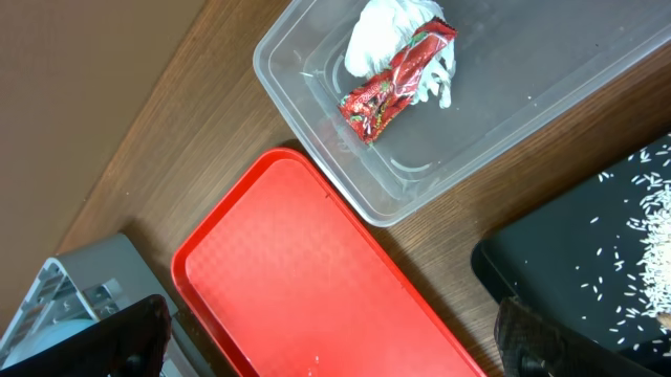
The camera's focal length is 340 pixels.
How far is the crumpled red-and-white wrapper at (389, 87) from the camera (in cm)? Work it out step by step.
Physical size ≈ 13.0 cm
Opposite edges: (351, 127), (449, 26)
Size in the image = sqrt((449 - 351)^2 + (127 - 26)^2) = 141 px
Depth = focal length * physical size / size in the image = 340 * 13.0 / 141 = 31.3 cm
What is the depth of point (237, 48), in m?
0.409
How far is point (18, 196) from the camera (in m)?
0.482
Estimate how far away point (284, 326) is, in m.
0.450
